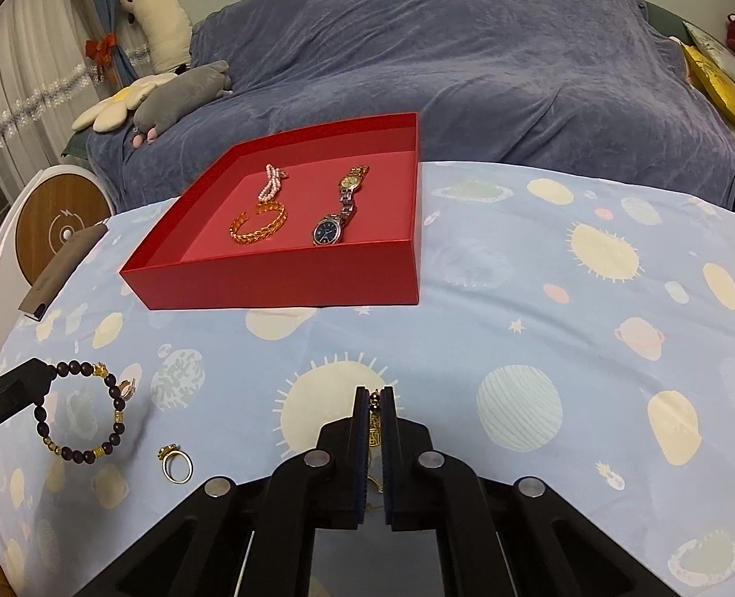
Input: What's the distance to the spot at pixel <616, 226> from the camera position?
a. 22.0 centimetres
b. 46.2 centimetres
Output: a
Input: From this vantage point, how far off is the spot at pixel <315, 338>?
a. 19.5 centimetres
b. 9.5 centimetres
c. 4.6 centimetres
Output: a
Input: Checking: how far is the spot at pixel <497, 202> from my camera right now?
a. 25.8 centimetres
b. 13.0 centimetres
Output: a
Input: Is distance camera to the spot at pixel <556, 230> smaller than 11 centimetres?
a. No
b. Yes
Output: a
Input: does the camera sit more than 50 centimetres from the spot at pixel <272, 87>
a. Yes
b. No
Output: a
